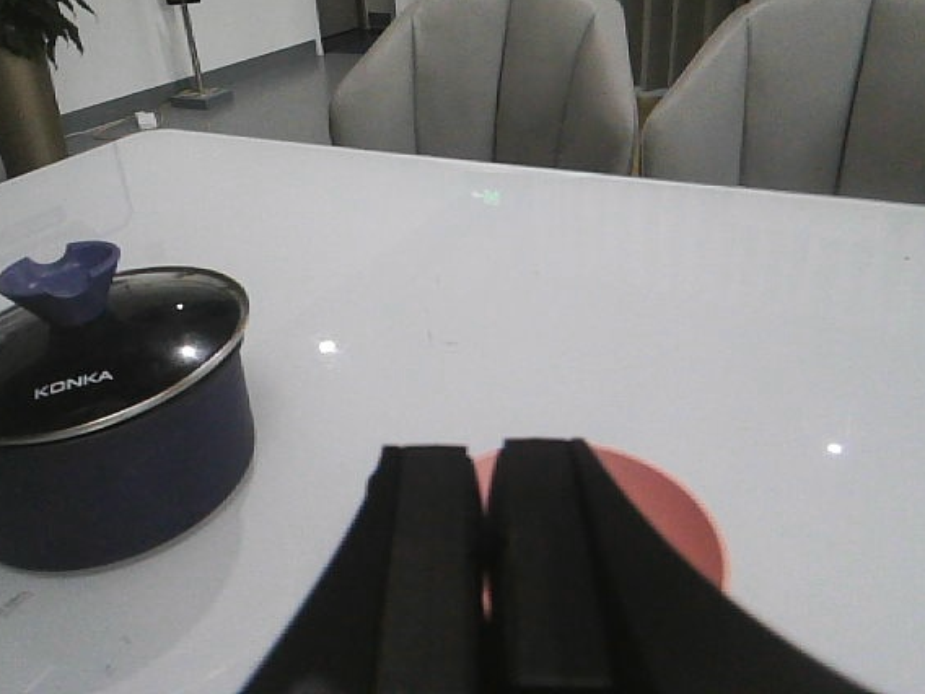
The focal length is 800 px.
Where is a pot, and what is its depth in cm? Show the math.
Position in the image: (103, 421)
Endpoints: (101, 241), (101, 564)
Size in pixels = 564 − 241 = 323 px
Physical size ≈ 17.0 cm
Distance = focal length × physical size ÷ size in pixels = 800 × 17.0 ÷ 323 = 42.1 cm
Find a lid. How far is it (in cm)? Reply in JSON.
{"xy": [109, 347], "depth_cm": 42.4}
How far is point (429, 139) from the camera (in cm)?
129.2
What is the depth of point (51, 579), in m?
0.413
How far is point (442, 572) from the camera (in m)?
0.085
